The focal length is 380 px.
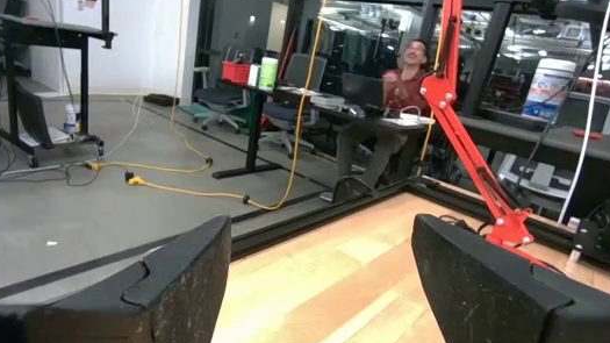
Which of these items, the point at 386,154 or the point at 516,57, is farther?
the point at 516,57

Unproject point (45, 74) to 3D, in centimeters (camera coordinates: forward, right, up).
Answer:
(341.4, -244.7, 91.1)

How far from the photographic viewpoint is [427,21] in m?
3.499

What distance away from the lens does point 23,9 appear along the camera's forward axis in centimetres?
238.9

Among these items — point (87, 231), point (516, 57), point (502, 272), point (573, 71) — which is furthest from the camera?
point (516, 57)

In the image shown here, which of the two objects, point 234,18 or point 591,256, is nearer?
point 591,256

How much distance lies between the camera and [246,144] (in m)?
3.837

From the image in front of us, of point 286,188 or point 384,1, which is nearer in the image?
point 286,188

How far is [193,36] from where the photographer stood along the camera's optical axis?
4406 millimetres

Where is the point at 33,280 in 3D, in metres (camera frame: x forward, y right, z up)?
(1.426, -1.070, -0.430)

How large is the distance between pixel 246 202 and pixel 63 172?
1.230m

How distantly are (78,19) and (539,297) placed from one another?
11.884 ft

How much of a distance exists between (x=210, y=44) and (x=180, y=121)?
1.113 meters

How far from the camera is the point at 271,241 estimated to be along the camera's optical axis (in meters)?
0.491

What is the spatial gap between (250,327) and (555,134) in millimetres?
1062

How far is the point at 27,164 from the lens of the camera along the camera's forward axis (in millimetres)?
2370

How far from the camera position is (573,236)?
2.280ft

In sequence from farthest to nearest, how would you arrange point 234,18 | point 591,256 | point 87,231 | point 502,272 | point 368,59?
point 234,18 > point 368,59 > point 87,231 > point 591,256 > point 502,272

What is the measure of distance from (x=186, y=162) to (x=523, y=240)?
9.231ft

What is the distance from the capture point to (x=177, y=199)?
237.6cm

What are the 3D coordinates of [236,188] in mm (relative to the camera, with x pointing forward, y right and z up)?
(2741, -505, -127)

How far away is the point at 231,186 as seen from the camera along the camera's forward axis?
9.006 ft

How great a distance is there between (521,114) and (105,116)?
382.2 cm
